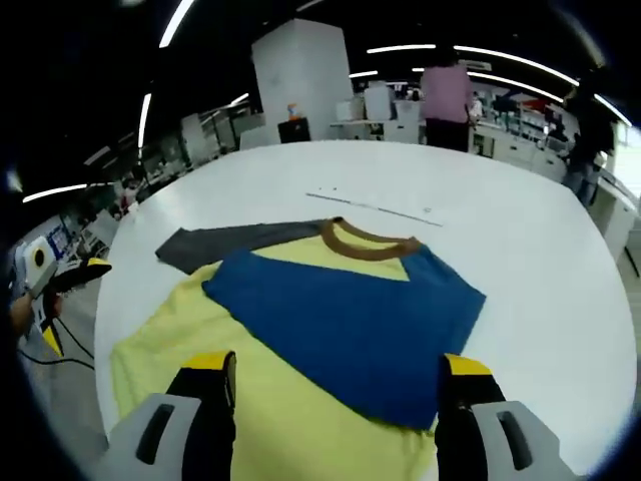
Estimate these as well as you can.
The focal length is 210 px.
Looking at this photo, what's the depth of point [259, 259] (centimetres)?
Around 28.1 cm.
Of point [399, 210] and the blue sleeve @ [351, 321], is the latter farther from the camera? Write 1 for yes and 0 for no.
0
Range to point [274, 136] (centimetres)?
Around 262.1 cm.
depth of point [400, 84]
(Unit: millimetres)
Around 3372 mm.
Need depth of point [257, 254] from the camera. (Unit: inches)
Around 11.5 in.
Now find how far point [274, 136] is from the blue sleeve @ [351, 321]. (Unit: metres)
Around 3.138 m.
